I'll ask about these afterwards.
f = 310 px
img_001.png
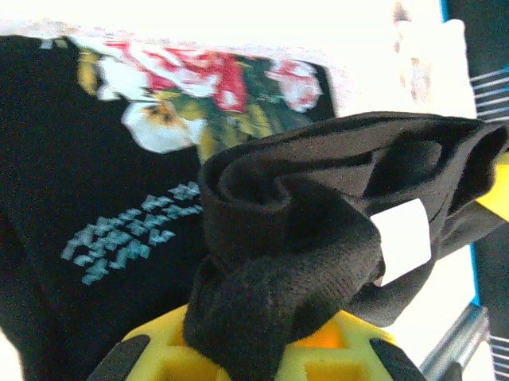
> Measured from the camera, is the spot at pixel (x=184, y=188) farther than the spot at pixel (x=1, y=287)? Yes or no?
yes
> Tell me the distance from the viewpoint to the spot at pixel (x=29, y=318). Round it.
5 in
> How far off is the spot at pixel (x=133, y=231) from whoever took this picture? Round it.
6 in
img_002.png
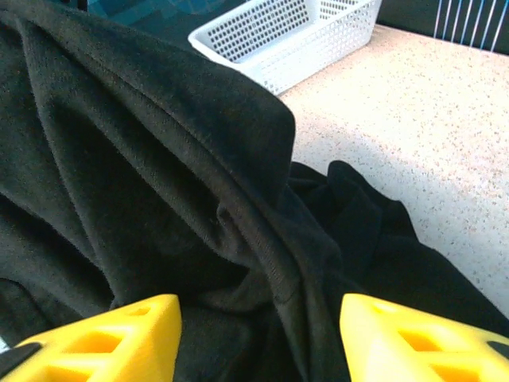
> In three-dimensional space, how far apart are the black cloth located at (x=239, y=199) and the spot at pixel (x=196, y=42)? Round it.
25 in
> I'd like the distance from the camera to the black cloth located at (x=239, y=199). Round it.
3 in
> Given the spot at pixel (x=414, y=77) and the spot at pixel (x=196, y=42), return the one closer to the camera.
the spot at pixel (x=414, y=77)
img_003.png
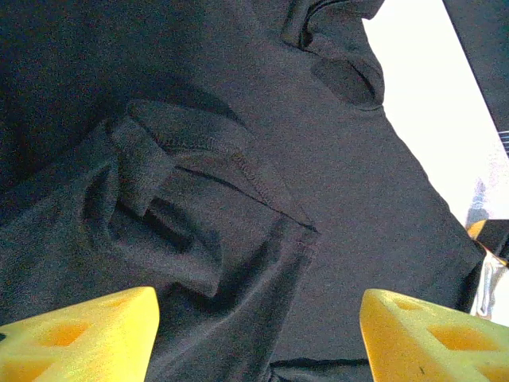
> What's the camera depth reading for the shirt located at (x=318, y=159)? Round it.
10 in
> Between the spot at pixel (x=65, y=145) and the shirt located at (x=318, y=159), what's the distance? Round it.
7 in
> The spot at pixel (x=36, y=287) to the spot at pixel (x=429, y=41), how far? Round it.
19 in
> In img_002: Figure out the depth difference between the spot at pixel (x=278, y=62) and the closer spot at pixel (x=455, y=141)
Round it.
5 in
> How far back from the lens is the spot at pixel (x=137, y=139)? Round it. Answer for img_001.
6 in
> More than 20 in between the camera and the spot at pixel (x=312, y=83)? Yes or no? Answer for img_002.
yes
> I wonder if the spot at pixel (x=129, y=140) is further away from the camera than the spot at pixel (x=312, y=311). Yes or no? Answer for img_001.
yes
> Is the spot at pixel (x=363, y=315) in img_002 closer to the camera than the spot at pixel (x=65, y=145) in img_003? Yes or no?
yes
